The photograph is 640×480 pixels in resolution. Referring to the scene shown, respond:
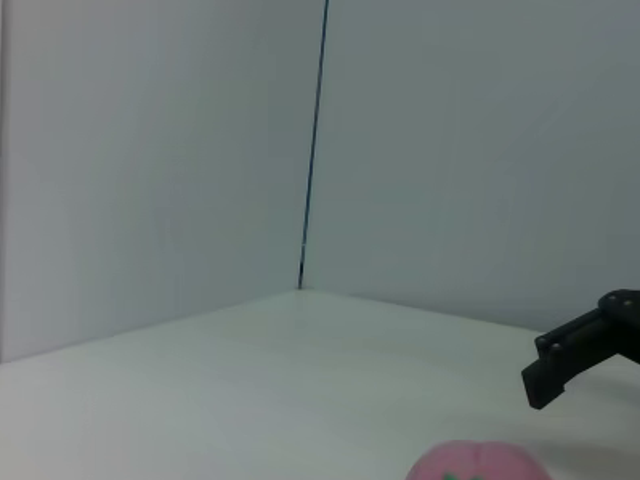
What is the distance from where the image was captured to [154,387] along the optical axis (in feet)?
1.893

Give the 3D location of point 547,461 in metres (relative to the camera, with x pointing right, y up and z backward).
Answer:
(0.119, -0.116, -0.521)

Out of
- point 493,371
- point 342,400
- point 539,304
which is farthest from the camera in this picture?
point 539,304

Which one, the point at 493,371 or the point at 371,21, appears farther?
the point at 371,21

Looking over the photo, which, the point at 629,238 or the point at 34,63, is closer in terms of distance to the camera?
the point at 34,63

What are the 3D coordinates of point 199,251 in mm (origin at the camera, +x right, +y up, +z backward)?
(-92, -9, -746)

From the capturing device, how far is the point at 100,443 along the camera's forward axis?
0.482m

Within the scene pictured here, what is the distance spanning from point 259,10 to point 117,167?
0.634ft

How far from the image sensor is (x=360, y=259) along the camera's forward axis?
869mm

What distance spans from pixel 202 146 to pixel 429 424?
287 millimetres

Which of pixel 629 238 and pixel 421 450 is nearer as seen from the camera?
pixel 421 450

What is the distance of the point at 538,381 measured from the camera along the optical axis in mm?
460

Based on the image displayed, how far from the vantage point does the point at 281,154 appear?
82.5 centimetres

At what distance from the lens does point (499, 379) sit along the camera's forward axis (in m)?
0.661

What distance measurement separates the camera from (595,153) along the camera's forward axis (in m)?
0.777

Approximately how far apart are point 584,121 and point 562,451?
0.325m

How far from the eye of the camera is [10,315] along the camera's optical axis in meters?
0.592

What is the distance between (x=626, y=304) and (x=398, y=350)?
0.944ft

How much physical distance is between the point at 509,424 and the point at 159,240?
0.926 ft

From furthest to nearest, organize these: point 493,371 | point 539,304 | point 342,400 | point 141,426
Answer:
point 539,304, point 493,371, point 342,400, point 141,426

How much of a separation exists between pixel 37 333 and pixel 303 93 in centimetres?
33.6

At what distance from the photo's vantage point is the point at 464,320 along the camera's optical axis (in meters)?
0.835

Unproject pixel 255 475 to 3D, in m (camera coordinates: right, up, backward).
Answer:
(-0.030, -0.112, -0.461)
